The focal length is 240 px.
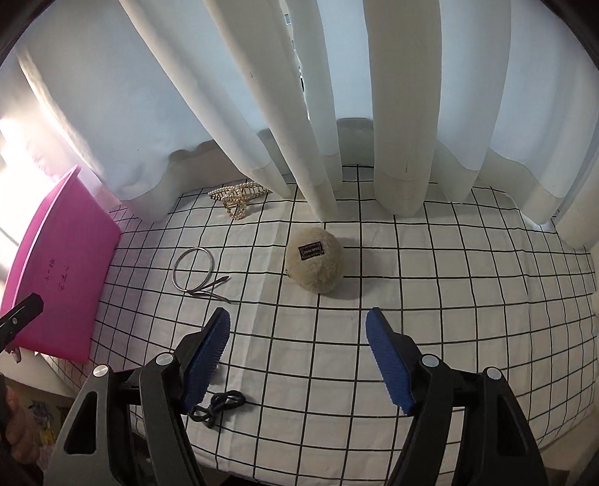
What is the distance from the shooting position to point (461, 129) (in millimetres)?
215

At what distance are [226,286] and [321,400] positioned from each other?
0.18m

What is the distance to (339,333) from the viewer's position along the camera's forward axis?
237mm

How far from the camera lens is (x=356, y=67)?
238 mm

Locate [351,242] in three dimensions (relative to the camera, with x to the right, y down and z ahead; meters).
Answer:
(0.065, -0.001, 0.293)

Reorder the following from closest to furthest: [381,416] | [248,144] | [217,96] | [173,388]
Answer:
[173,388] → [381,416] → [217,96] → [248,144]

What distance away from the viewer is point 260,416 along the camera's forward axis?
19.9 cm

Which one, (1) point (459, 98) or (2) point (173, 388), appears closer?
(2) point (173, 388)

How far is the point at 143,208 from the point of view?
14.72 inches

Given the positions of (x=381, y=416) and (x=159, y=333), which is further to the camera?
(x=159, y=333)

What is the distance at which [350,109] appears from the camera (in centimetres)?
28.8

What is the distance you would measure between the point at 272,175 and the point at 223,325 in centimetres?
24.6

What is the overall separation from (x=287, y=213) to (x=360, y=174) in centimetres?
13.3

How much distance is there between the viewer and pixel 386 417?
0.18 meters

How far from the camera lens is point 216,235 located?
1.127 ft

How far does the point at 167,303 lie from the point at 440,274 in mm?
367

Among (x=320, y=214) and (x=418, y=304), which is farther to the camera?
(x=320, y=214)

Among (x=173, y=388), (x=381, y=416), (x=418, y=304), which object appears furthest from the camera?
(x=418, y=304)

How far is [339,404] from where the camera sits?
0.642 ft

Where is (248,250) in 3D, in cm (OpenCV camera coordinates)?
(-6.9, 0.9, 31.5)

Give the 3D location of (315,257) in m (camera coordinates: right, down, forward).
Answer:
(0.016, 0.015, 0.246)

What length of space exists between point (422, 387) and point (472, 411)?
0.078 ft

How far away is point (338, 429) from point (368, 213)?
267mm
